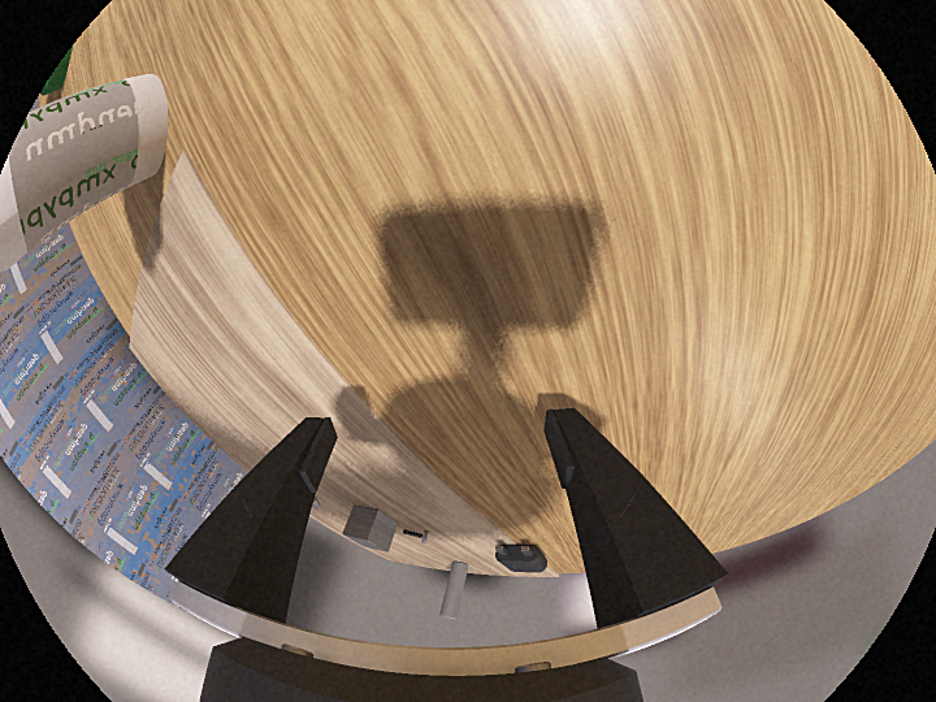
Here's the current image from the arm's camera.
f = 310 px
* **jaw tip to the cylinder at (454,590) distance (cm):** 33
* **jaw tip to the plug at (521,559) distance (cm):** 20
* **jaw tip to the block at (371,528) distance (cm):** 19
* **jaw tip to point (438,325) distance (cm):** 3
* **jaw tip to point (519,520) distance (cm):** 15
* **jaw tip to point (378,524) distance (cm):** 19
